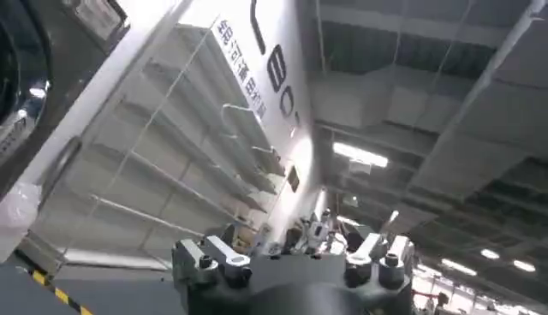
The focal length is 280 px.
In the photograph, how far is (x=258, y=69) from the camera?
314.1 cm

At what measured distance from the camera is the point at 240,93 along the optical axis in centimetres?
240.9

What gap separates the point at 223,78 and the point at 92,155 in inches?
42.81

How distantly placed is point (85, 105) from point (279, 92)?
2616 mm

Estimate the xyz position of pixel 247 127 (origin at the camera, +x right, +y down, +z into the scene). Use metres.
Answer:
(-0.305, -0.351, 2.936)

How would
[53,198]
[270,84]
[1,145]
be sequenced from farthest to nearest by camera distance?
1. [270,84]
2. [53,198]
3. [1,145]

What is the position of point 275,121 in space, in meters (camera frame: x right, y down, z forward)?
(-0.013, -0.570, 4.043)

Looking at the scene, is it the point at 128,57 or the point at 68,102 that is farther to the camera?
the point at 128,57

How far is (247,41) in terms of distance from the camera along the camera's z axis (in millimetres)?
2785

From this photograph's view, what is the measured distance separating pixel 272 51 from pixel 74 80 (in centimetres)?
283.6

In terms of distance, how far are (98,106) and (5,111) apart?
3.746ft

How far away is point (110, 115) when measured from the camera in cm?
168.7

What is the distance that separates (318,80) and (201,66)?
301.1cm

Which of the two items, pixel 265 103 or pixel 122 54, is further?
pixel 265 103

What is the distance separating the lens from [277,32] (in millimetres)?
3272

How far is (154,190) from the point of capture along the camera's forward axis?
2254 mm

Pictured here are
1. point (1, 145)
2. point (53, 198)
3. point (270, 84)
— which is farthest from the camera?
point (270, 84)

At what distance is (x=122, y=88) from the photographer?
1687mm

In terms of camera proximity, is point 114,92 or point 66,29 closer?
point 66,29

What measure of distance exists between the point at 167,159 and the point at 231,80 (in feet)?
2.708

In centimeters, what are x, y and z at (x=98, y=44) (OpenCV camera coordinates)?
(-49.1, -32.2, 76.3)

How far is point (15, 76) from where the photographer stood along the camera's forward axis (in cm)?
62.2

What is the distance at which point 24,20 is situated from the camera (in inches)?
23.69
